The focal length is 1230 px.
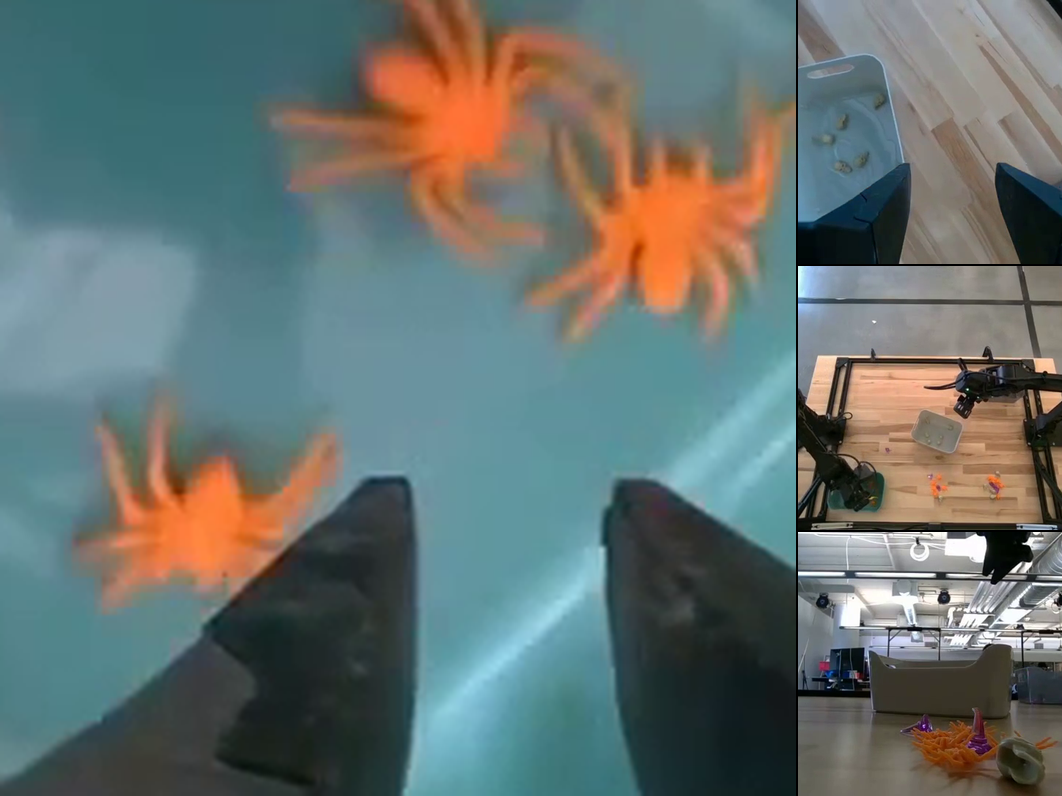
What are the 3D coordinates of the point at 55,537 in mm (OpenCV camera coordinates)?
(-39, 16, 142)

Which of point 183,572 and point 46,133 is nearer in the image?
point 46,133

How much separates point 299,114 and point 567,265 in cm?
3.6

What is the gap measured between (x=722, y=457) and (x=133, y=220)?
0.261 ft

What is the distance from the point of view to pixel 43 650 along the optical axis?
14.9 cm

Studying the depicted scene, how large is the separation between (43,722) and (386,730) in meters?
0.09

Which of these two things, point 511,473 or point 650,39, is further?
point 511,473

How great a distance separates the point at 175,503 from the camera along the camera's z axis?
0.14m

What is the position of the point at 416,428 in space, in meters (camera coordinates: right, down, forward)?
(0.002, 0.003, 0.145)

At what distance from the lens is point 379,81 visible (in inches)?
4.78

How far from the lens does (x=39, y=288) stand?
0.412 ft

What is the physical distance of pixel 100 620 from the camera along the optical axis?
0.488 ft

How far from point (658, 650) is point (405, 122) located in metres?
0.06

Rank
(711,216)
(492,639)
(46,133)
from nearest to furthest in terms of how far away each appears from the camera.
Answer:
(46,133) < (711,216) < (492,639)

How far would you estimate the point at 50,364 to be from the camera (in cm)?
13.0

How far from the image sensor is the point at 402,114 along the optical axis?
12.4 centimetres

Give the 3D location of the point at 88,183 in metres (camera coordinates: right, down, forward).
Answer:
(-0.031, -0.021, 0.121)

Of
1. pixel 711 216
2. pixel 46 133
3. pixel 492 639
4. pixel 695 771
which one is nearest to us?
pixel 695 771

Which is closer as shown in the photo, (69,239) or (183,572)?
(69,239)

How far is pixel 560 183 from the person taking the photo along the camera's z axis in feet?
0.43

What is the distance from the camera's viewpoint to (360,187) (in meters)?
0.13

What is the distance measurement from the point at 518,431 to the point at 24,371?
5.8 centimetres
